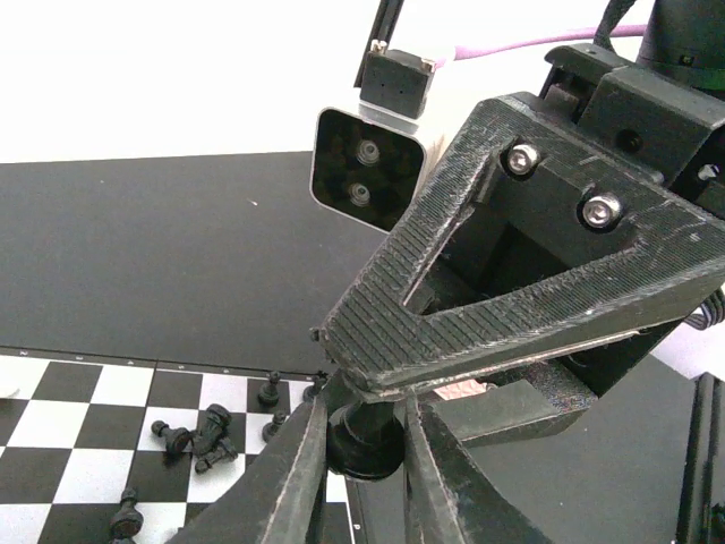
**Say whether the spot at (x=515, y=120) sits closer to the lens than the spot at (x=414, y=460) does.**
No.

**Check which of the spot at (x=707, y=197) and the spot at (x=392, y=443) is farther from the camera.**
The spot at (x=707, y=197).

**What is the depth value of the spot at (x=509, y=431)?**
11.5 centimeters.

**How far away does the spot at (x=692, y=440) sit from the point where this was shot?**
48.6 centimeters.

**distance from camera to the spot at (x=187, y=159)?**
62.9 centimeters.

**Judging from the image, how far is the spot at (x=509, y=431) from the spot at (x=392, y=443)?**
5.7 centimeters.

